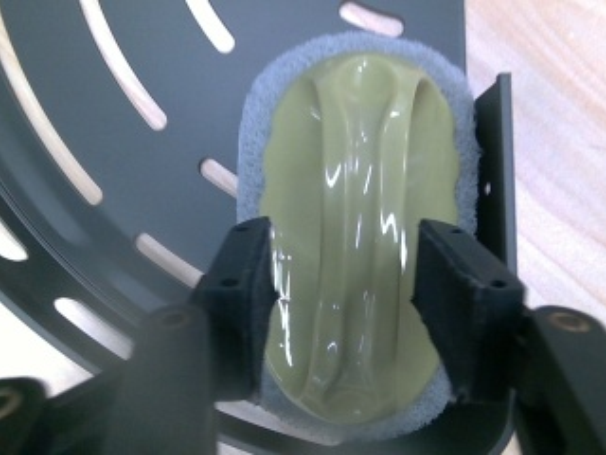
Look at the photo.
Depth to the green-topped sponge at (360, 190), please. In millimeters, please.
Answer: 97 mm.
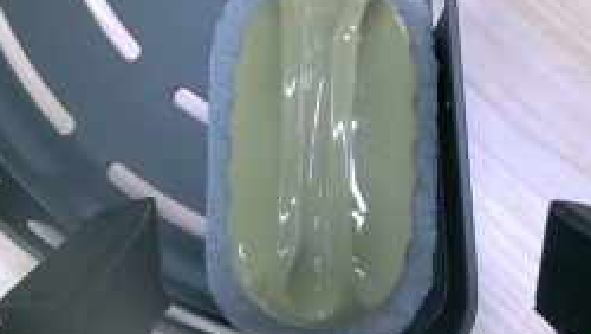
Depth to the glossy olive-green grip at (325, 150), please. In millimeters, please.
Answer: 157 mm.
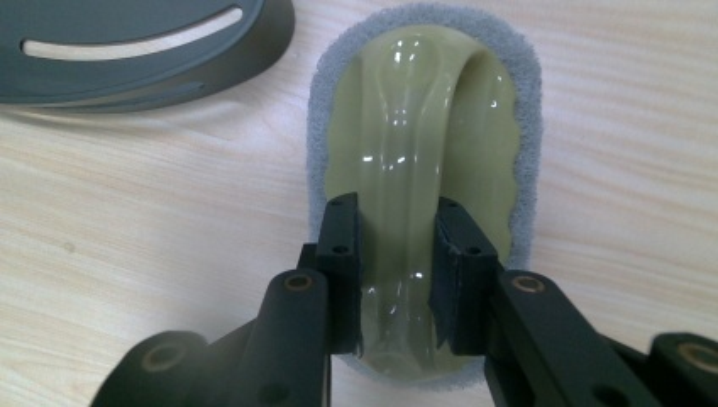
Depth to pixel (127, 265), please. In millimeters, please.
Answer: 201 mm.
